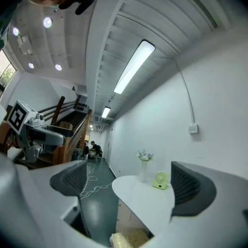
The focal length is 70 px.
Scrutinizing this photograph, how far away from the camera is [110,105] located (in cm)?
305.2

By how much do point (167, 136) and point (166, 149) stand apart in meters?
0.16

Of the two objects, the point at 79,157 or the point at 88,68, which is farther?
the point at 79,157

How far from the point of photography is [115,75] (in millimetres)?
1561

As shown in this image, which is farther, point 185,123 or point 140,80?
point 140,80

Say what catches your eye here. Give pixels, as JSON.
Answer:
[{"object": "stool", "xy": [127, 240]}]

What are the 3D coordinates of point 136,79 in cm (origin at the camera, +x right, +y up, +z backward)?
(29.8, 106.8, -161.2)

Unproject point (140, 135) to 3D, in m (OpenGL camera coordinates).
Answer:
(0.322, -0.229, -1.397)

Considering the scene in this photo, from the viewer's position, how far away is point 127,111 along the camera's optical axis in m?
2.38

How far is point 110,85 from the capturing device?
6.192 feet

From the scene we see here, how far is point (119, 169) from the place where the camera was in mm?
1868

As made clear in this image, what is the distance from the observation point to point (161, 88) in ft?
3.68

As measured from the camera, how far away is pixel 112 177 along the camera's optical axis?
206.6 cm

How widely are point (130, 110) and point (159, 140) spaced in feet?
4.74

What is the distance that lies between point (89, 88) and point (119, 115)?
1.74 m

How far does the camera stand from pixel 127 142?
1.84 metres

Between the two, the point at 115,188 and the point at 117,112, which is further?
the point at 117,112

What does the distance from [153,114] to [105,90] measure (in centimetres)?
163.5
